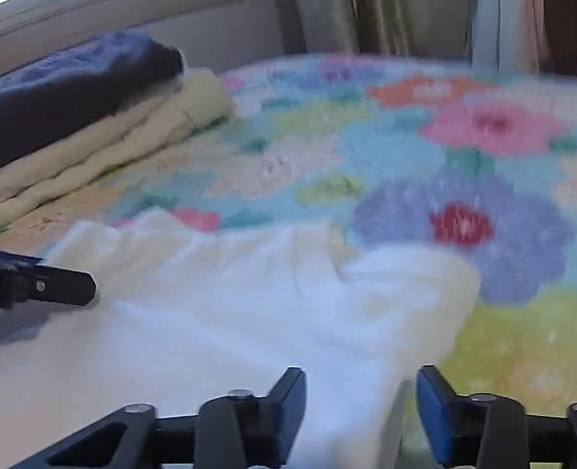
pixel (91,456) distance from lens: 7.8 cm
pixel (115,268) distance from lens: 27.4 cm
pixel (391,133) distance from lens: 48.2 cm
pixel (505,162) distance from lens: 37.8 cm
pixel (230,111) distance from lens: 64.7 cm
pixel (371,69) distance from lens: 76.5 cm
